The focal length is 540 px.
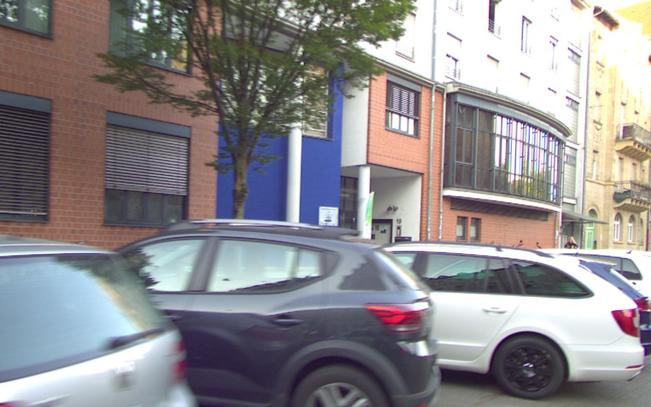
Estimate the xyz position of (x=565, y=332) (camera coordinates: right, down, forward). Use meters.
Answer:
(2.31, 1.22, 5.65)

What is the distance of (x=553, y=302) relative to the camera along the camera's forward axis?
5.73 meters

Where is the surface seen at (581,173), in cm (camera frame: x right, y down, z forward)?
(1537, -167, 3620)

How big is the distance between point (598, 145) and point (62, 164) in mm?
34995

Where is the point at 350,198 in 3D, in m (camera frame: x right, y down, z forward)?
(1.02, -0.18, 24.72)

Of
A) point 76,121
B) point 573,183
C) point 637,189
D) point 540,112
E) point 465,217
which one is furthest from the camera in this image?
point 637,189

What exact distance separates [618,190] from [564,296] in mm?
37627

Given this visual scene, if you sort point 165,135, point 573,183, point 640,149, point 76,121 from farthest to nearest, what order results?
point 640,149, point 573,183, point 165,135, point 76,121

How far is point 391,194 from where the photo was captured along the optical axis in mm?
23206

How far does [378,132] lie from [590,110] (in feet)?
72.3

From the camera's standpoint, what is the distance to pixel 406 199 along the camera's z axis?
2276cm

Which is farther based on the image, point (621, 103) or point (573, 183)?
point (621, 103)

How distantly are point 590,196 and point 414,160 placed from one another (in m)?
19.8

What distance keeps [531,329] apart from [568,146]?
31778mm

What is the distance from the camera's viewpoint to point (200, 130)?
45.7 feet

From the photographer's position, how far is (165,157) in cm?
1313

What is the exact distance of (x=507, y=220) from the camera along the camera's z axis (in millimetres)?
27751

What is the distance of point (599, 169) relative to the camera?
38.6m

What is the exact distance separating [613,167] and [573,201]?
5872mm

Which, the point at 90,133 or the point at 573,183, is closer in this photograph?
the point at 90,133

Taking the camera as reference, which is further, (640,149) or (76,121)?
(640,149)

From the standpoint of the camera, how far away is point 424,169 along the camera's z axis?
72.6ft

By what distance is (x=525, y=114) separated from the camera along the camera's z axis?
26317mm
